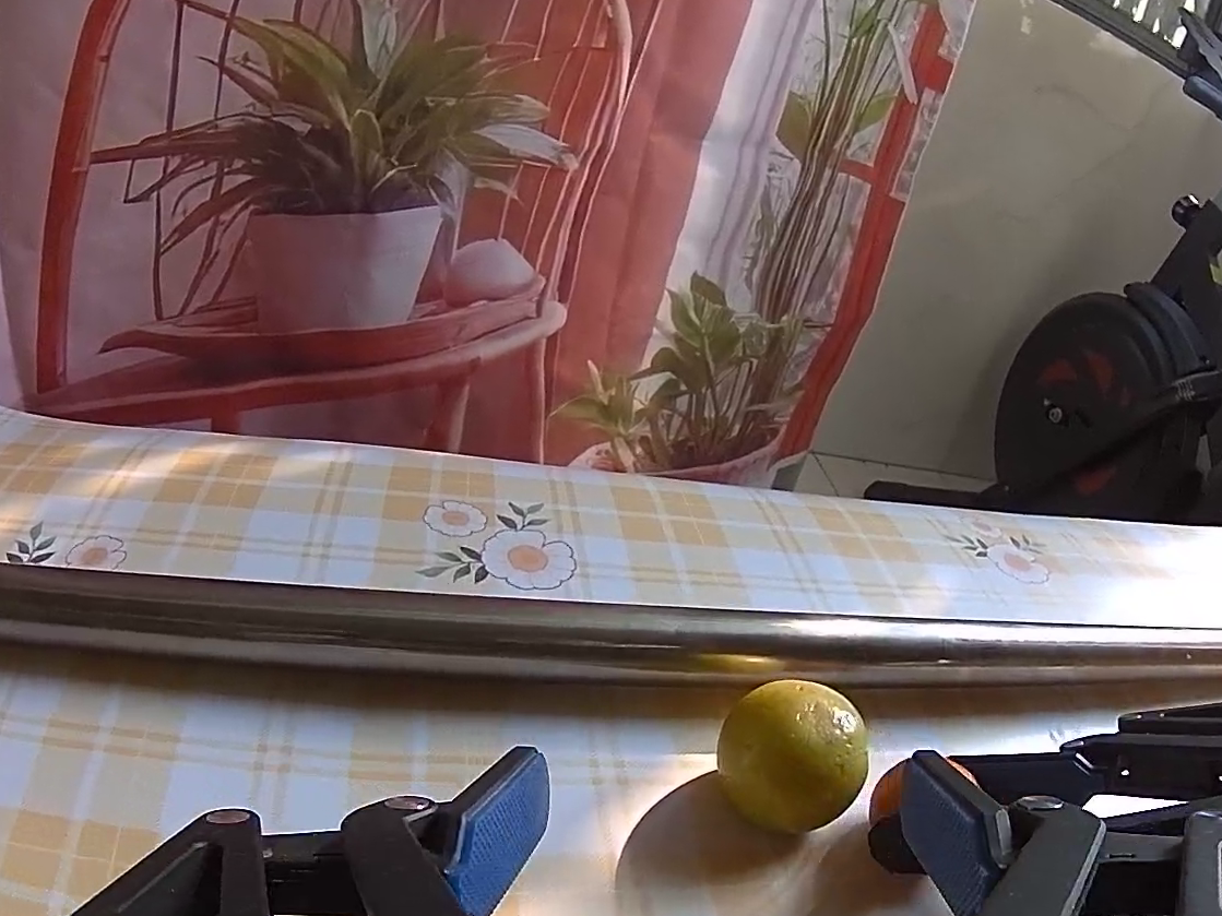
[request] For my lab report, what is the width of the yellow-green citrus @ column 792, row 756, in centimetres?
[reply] 4.7 centimetres or so.
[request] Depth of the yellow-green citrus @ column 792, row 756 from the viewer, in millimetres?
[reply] About 232 millimetres.
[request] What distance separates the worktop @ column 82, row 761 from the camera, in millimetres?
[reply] That's 185 millimetres.
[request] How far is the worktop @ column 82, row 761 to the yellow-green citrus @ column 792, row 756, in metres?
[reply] It comes to 0.218 metres.
